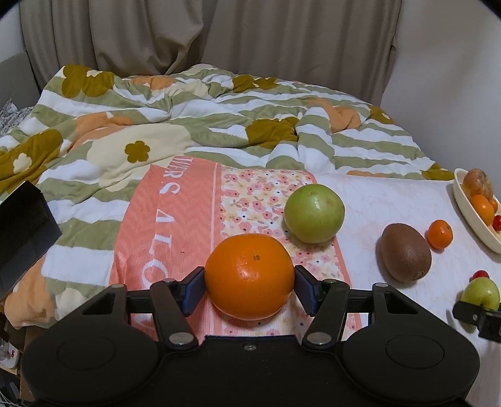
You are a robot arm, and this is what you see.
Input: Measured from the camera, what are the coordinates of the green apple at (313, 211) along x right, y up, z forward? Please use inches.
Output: (2.0, 0.2, 7.1)
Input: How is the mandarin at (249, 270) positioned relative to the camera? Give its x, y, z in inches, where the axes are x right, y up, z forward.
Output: (0.0, -1.1, 5.0)
